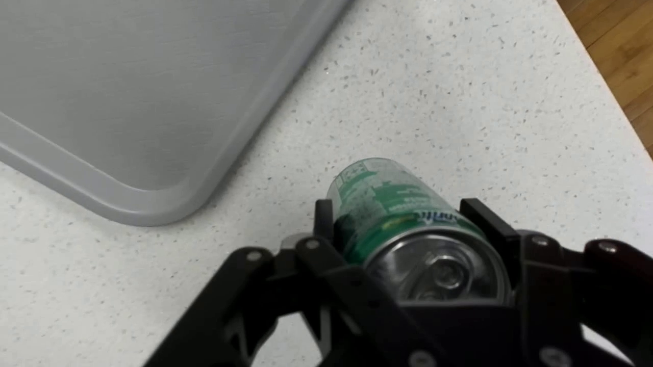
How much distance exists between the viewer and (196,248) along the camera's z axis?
277 mm

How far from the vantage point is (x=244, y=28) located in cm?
22.5

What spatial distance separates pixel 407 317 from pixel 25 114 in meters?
0.269

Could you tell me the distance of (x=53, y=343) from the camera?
302 mm

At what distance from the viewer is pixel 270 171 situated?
0.845 ft

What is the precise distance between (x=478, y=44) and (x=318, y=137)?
11.6 cm

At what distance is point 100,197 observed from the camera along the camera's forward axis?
10.15 inches

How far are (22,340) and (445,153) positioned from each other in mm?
359

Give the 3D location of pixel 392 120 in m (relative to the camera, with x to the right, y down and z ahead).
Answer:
(0.042, -0.042, 0.248)

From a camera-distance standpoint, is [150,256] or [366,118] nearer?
[366,118]

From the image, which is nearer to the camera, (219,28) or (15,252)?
(219,28)

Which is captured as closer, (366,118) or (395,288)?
(395,288)

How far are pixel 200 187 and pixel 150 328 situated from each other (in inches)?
5.33

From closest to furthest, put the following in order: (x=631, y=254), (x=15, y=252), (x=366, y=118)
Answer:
(x=631, y=254)
(x=366, y=118)
(x=15, y=252)

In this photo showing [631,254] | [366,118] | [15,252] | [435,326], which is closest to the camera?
[435,326]

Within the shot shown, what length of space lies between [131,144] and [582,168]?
1.011 feet

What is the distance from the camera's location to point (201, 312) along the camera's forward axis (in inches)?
3.64

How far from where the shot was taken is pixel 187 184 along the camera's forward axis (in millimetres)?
256

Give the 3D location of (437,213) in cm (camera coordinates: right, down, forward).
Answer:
(3.9, 1.1, 13.4)

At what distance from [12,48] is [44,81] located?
24 mm

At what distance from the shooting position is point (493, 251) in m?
0.128

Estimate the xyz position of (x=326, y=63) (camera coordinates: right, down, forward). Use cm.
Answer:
(-0.2, -7.5, 23.4)

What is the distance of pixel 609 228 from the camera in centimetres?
27.9
